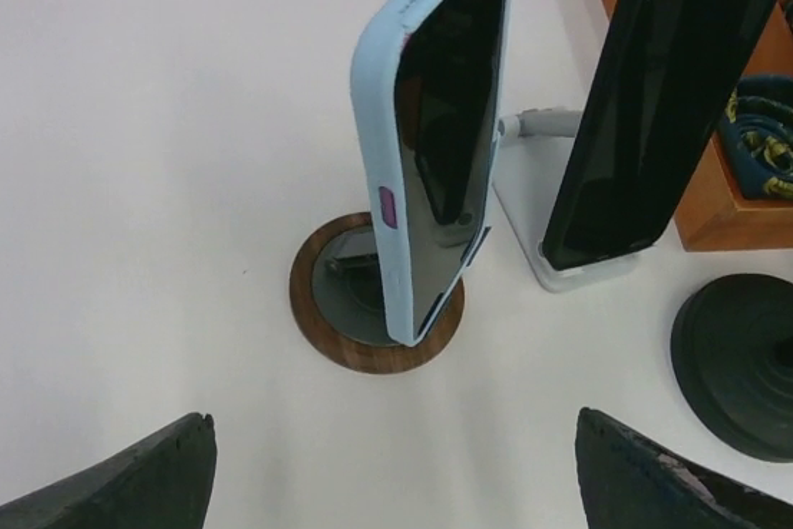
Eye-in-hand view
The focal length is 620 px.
is the gripper right of the brown wooden disc at (x=367, y=359)

Yes

How far is the light-blue case at (x=389, y=32) from my fingertips? (Unit: inches)

3.6 inches

The stand at (x=334, y=271), the phone at (x=430, y=43): which is nearer to the fingertips?

The phone

